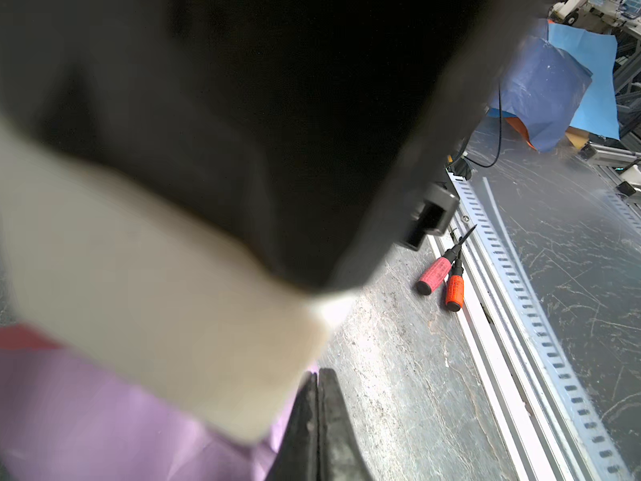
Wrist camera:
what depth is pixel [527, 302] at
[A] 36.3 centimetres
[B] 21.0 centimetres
A
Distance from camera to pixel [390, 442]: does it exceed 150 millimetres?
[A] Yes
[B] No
A
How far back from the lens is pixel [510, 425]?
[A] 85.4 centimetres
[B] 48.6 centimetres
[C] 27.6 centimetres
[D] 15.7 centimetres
C
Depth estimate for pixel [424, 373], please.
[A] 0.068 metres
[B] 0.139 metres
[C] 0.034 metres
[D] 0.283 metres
D
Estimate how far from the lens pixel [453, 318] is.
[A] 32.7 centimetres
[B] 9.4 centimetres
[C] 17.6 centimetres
A
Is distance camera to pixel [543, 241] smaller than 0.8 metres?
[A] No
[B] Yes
B
